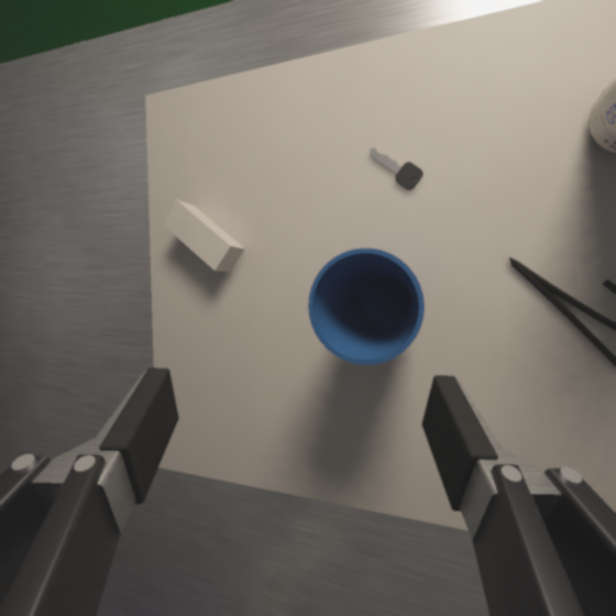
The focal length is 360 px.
How far would my fingertips travel in a straight line to get to the cup, in centimetres?
Answer:
19.0 cm
Is the surface at (216,461) or the surface at (461,165) nearer my end effector?
Answer:
the surface at (461,165)
How far are you from the key? Measure from the fingertips. Measure in centimetres.
Answer:
23.3 cm
Which is closer to the manipulator's fingertips, the block or the surface at (457,292)?
Answer:
the surface at (457,292)
